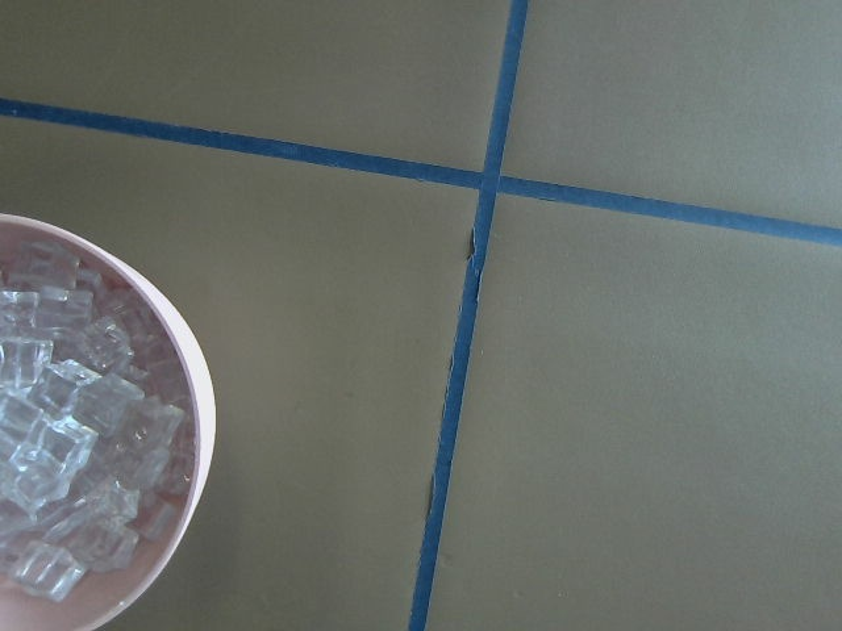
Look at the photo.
Suppose the picture is rotated 270 degrees counterclockwise. Is the ice @ (x=45, y=571) then in the bottom or top half?
A) bottom B) top
-> B
To drag the pink bowl @ (x=100, y=597) toward the centre of the photo, which way should it be pulled, left or right?
A) right B) left
-> A
